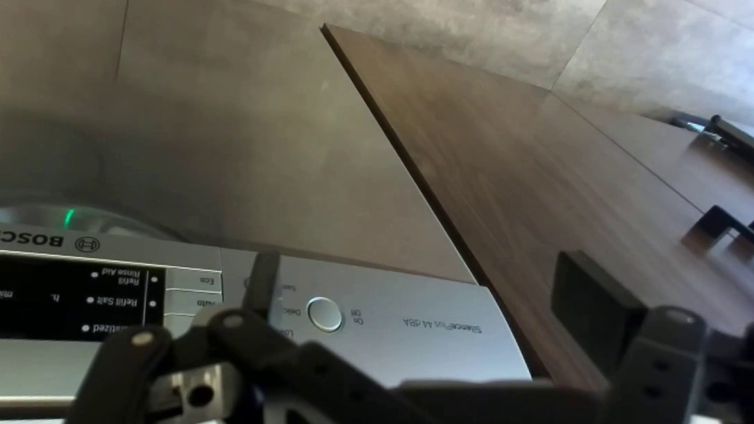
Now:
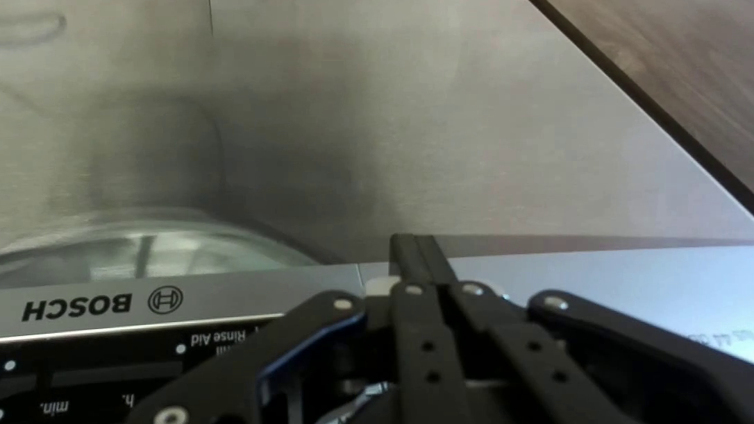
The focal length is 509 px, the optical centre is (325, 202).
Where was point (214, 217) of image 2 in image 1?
[122, 207]
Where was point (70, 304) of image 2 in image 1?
[18, 235]
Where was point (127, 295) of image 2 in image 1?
[60, 237]
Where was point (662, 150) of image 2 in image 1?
[429, 224]
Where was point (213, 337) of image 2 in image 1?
[117, 271]
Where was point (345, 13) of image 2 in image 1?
[239, 91]
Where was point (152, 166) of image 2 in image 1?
[76, 165]
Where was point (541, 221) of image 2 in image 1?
[344, 249]
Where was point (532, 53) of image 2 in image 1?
[365, 149]
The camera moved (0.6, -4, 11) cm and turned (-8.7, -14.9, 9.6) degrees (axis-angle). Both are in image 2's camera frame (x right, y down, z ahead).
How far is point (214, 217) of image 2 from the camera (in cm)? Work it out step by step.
Same point in image 1: (122, 207)
Lens distortion: small
Corrected for the turn = (122, 207) rotated by (8.7, 14.9, -9.6) degrees = (260, 153)
Parallax in y = 153 − 217 = -64 px
Pixels from centre = 153 − 202 = -49 px
Depth = (focal length × move down − pixels from centre × move ahead) / parallax = (509 × (-4) − (-49) × 11) / (-64) = (-2036 − (-539)) / (-64) = -1497 / (-64) = 23.4 cm
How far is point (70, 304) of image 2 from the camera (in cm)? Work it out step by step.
Same point in image 1: (18, 235)
Lens distortion: small
Corrected for the turn = (18, 235) rotated by (8.7, 14.9, -9.6) degrees = (180, 193)
Parallax in y = 193 − 304 = -111 px
Pixels from centre = 193 − 202 = -9 px
Depth = (focal length × move down − pixels from centre × move ahead) / parallax = (509 × (-4) − (-9) × 11) / (-111) = (-2036 − (-99)) / (-111) = -1937 / (-111) = 17.5 cm
